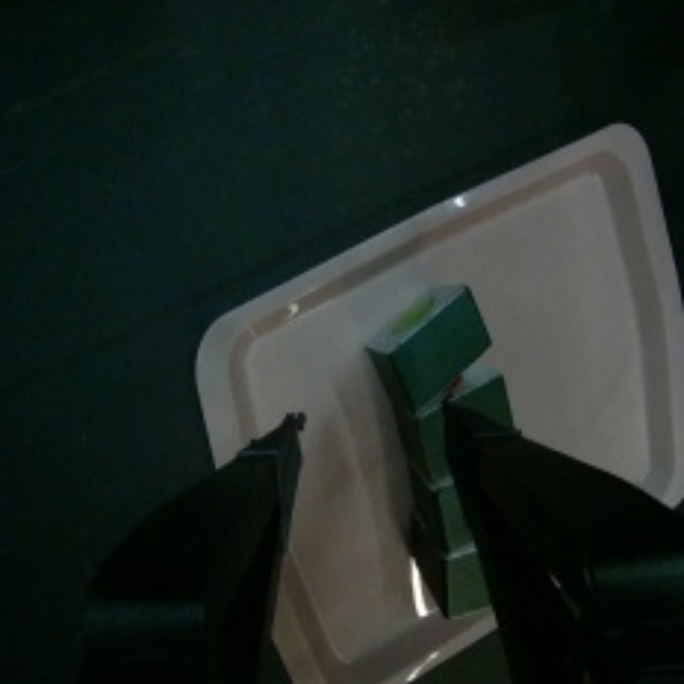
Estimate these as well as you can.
Taking depth into account, the point at 142,66 and the point at 352,45 are 3.2 inches apart.
Taking depth into account, the point at 311,234 and the point at 69,204 are 3.6 inches apart.
Along the camera's viewing axis, the point at 142,66 is 6.9 inches out.
The scene depth at the point at 623,305 is 8.6 inches.
